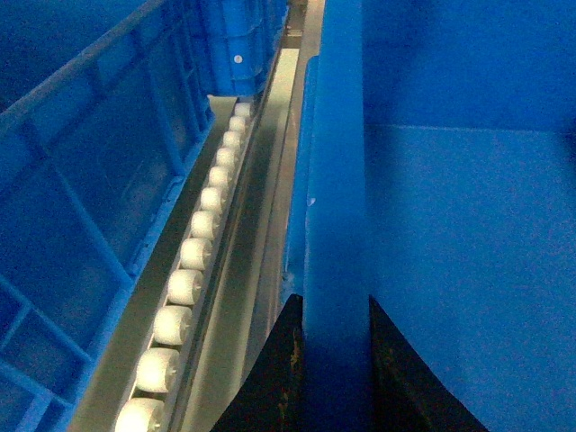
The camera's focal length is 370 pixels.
Q: To pick up the white roll seen at (x=173, y=319), how wide is it across? Roughly is fine.
A: 1 inch
Q: Estimate depth: the small blue crate seen at (x=101, y=144).
A: 7 inches
B: 14 inches
C: 10 inches
A: C
